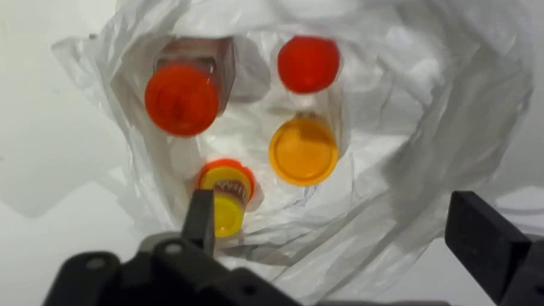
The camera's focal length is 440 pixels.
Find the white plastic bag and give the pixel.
(483, 41)
